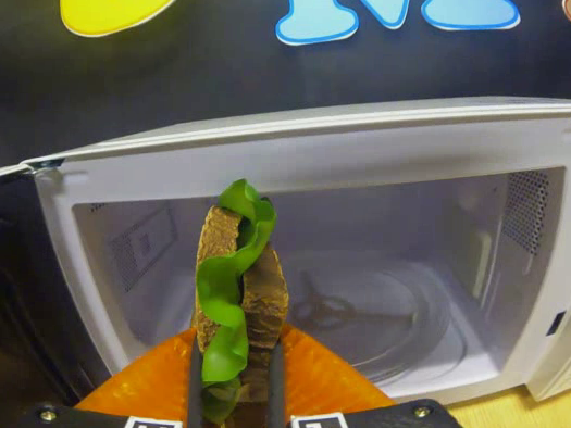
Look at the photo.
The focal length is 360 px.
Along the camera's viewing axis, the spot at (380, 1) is 38 cm out.
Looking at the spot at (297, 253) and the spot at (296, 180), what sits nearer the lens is the spot at (296, 180).
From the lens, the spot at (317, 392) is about 9 cm away.
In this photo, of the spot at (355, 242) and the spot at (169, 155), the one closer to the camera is the spot at (169, 155).
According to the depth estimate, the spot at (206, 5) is 42 cm from the camera.
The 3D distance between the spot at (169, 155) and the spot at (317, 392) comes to 12 cm.
